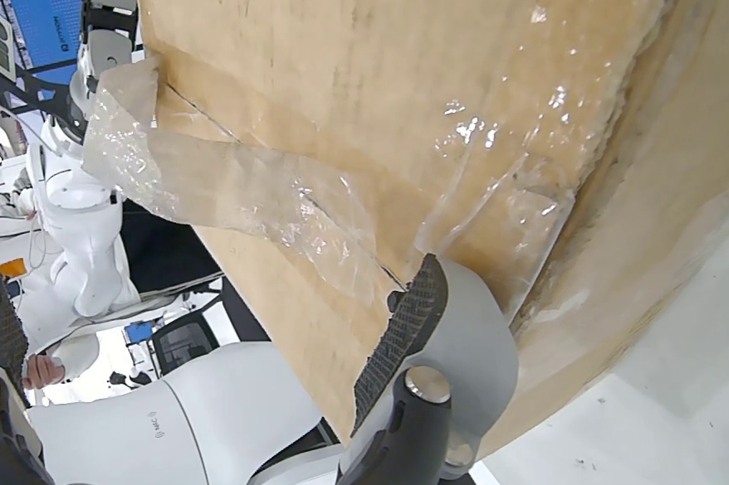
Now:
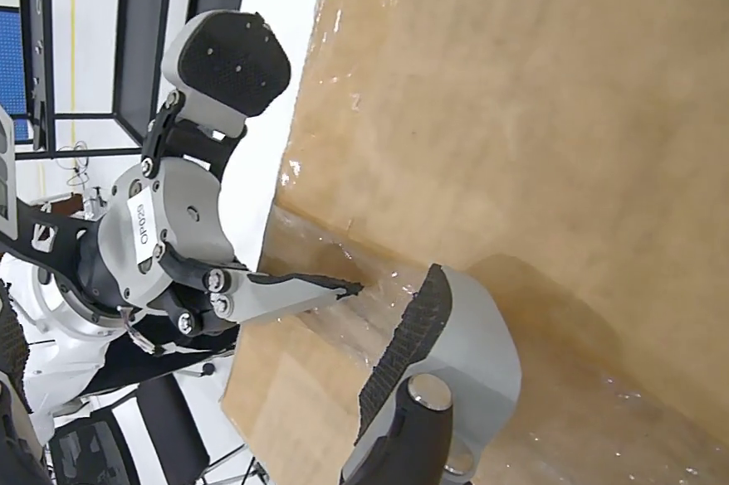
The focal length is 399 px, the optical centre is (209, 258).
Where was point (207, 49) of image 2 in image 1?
out of view
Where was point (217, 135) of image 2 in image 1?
[132, 12]
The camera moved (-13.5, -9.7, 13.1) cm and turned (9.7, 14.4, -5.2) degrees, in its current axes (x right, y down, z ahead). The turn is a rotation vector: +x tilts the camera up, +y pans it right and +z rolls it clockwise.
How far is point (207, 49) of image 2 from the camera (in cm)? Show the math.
Same point in image 1: out of view, so can't triangulate
Depth ≈ 16.8 cm
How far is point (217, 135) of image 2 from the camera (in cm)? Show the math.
Same point in image 1: (132, 12)
Lens distortion: small
Corrected for the turn = (132, 12) rotated by (-9.7, -14.4, 5.2) degrees = (53, 73)
Parallax in x = 53 - 217 = -164 px
Pixels from centre = 53 - 209 = -156 px
Depth = (focal length * move right - pixels from centre * move ahead) / parallax = (399 * (-13.5) - (-156) * 13.1) / (-164) = (-5386.5 - (-2043.6)) / (-164) = -3342.9 / (-164) = 20.4 cm
